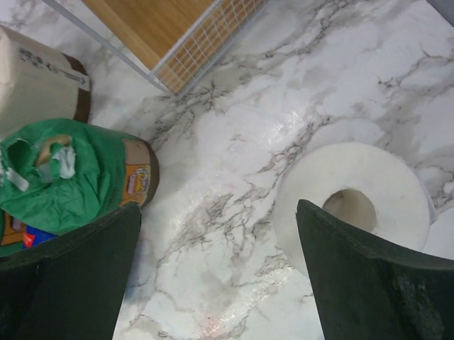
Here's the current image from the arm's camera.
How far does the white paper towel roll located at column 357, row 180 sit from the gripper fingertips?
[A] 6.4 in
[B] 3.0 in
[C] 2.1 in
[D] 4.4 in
[D]

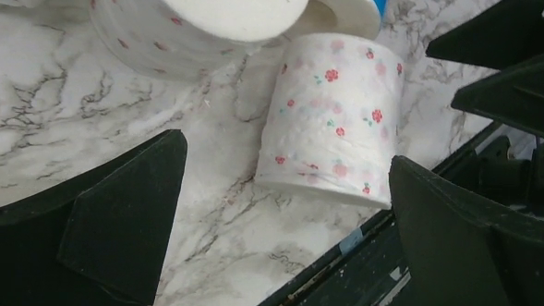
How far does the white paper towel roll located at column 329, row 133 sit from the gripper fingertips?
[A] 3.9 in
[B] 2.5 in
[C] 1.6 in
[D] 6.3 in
[A]

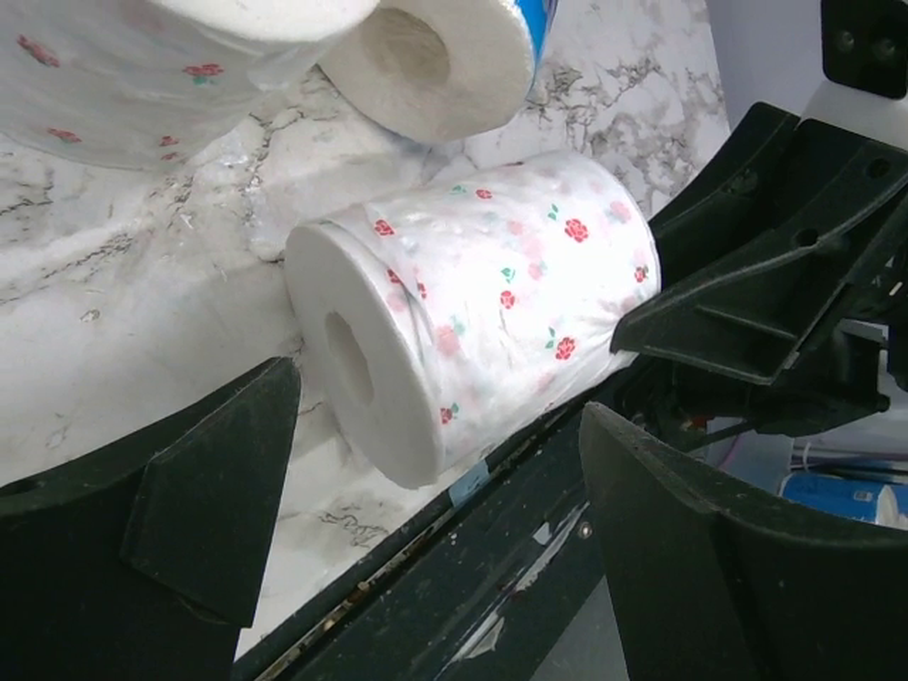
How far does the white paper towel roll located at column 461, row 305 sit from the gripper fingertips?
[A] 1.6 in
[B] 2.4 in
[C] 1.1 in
[A]

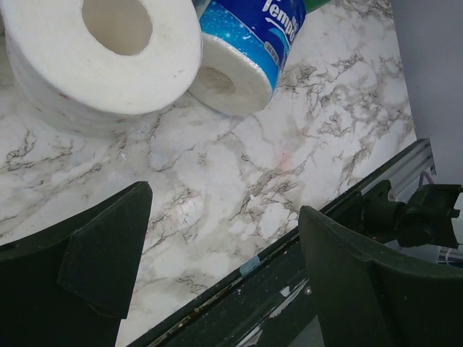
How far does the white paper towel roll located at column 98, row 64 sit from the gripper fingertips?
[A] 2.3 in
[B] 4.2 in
[B]

